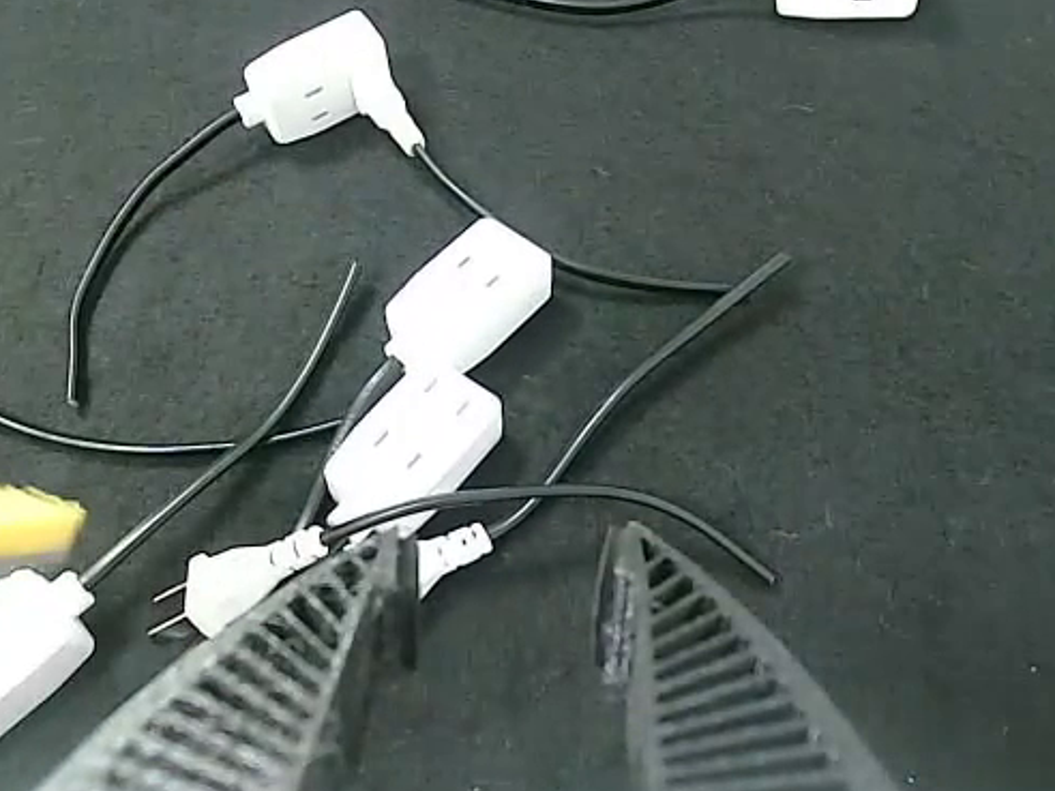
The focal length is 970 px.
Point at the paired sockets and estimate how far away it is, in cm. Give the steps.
Pixel: (464, 292)
Edges: (401, 360), (531, 243)
Size in pixels = sqrt((531 - 401)**2 + (360 - 243)**2) = 175 px
Physical size ~ 5.4 cm
Distance = focal length * physical size / size in pixels = 970 * 5.4 / 175 = 29.9 cm
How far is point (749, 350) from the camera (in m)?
0.290
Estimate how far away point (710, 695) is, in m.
0.099
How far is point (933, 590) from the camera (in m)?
0.249
